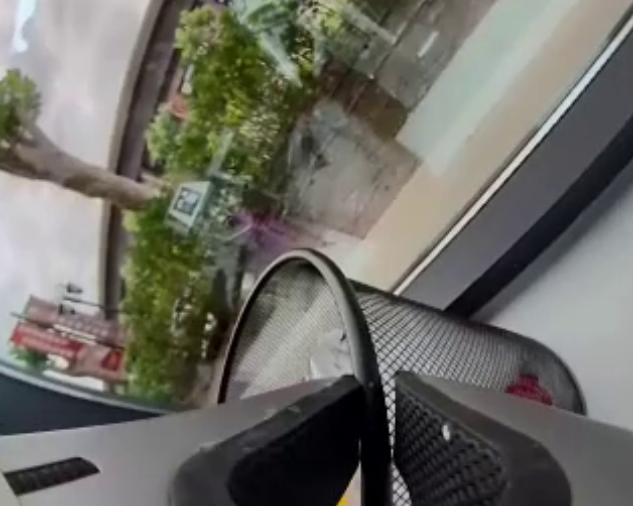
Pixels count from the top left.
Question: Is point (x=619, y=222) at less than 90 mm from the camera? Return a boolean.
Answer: False

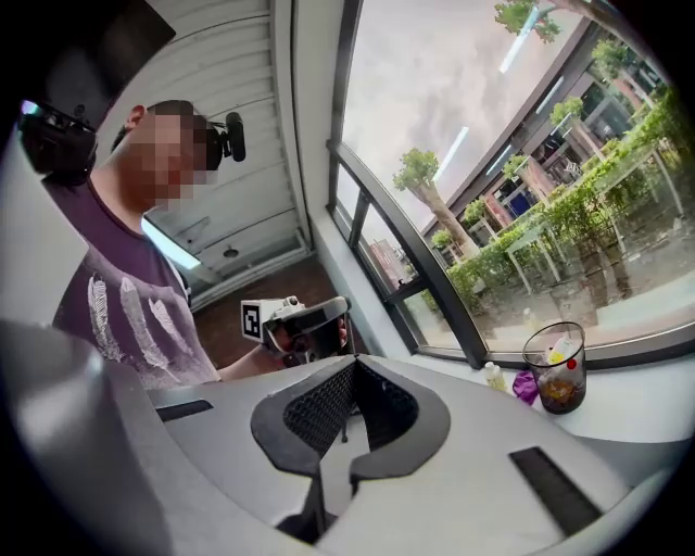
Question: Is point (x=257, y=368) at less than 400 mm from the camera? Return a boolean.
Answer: True

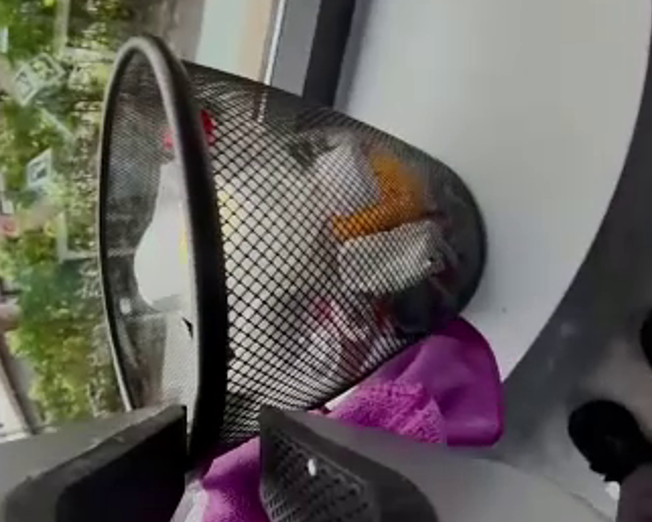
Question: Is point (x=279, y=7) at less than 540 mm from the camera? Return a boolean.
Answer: True

